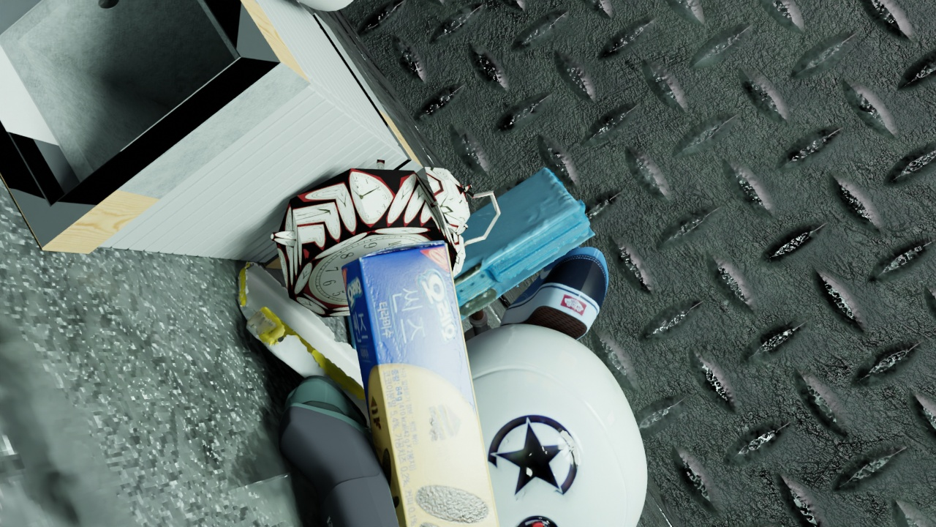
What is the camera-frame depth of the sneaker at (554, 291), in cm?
75.2
